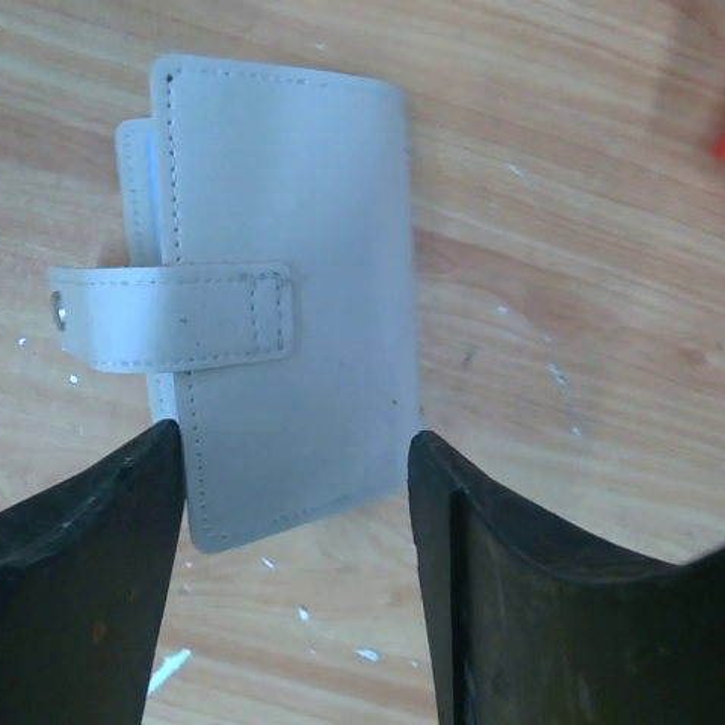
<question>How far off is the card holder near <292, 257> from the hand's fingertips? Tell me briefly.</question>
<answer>About 4.3 centimeters straight-line.</answer>
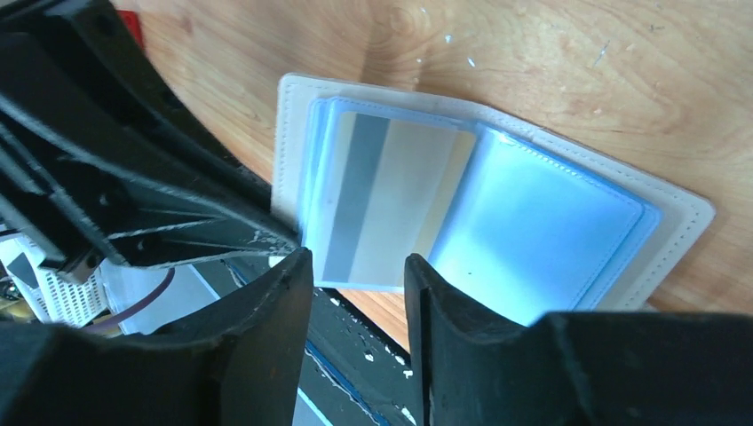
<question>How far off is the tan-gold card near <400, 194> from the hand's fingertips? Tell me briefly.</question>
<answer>About 3.2 centimeters straight-line.</answer>
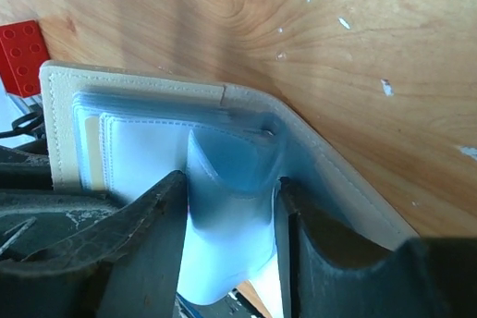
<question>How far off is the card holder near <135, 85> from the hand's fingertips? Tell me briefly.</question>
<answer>About 4.9 centimeters straight-line.</answer>
